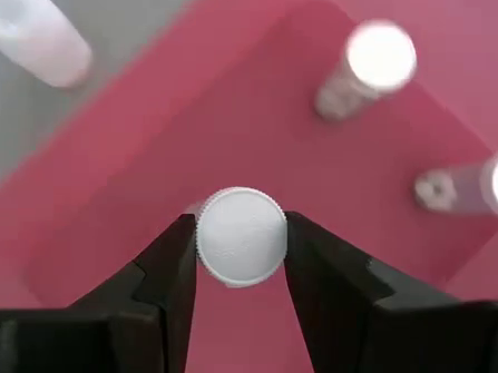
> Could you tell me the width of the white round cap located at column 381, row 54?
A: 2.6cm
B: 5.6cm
A
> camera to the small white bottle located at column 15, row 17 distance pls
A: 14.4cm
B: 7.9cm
A
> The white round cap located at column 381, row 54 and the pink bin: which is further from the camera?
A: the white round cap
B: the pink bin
B
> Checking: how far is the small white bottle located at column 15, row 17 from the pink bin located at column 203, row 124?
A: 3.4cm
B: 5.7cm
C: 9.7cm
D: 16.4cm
C
